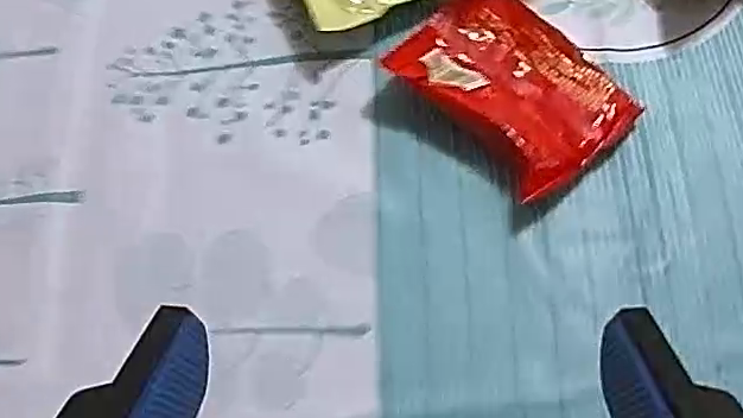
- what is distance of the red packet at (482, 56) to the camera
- approximately 337 millimeters
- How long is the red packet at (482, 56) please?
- approximately 103 millimeters
